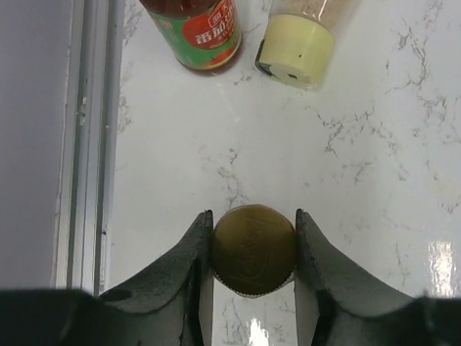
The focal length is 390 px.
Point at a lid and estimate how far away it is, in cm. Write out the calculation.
Location: (297, 49)
Opposite edges: (263, 39), (329, 62)
Size in pixels = sqrt((329 - 263)**2 + (62 - 39)**2) = 70 px
Actual size ~ 4.6 cm
Depth = focal length * actual size / size in pixels = 390 * 4.6 / 70 = 25.6 cm
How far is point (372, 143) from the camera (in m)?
0.277
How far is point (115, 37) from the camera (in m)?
0.326
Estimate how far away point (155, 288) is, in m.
0.079
